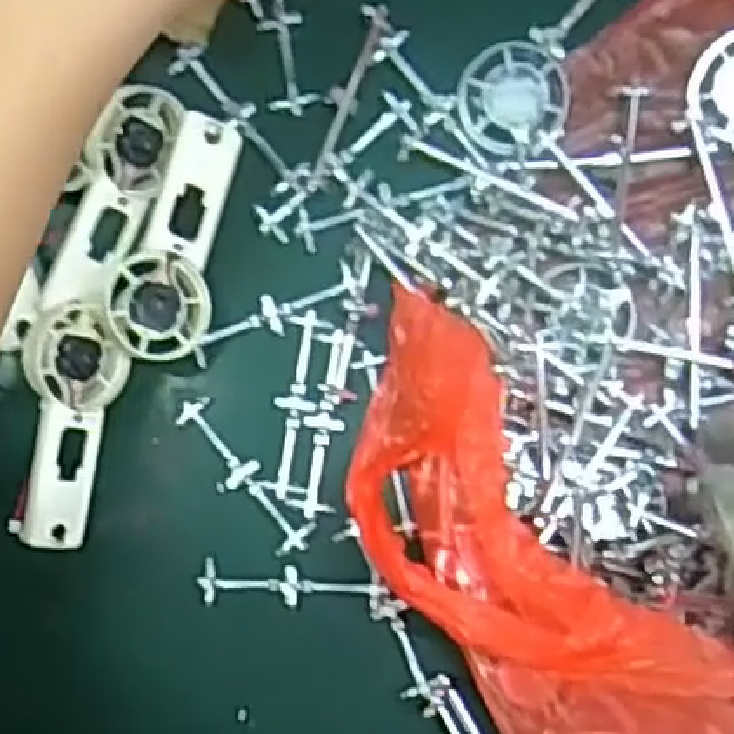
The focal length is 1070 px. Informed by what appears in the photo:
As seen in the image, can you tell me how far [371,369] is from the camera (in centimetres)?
41.7

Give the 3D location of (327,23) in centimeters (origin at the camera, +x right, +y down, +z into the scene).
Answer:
(-1.7, -13.2, 43.9)

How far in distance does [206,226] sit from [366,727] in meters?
0.20

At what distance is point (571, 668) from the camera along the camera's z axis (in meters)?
0.33

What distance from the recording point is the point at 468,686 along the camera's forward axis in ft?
1.27

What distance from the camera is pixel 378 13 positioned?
1.408 feet

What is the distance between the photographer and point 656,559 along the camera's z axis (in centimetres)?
39.4

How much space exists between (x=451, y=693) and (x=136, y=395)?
0.549 ft

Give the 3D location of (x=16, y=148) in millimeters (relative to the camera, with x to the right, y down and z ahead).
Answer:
(-101, -62, 309)

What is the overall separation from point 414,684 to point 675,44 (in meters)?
0.26

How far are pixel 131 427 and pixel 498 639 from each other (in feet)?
0.56

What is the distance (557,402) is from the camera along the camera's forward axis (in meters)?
0.40

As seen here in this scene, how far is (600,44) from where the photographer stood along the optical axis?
0.43m

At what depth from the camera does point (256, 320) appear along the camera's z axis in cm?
42.1

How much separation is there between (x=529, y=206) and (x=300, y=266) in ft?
0.29

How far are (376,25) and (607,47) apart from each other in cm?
8.7

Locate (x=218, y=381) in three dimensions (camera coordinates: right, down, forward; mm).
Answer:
(-59, 6, 418)

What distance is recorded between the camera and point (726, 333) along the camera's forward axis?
41.1 cm

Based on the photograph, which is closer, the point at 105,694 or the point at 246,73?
the point at 105,694

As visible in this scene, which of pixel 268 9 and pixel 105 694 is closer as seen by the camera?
pixel 105 694

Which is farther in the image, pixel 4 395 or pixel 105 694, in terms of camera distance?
pixel 4 395
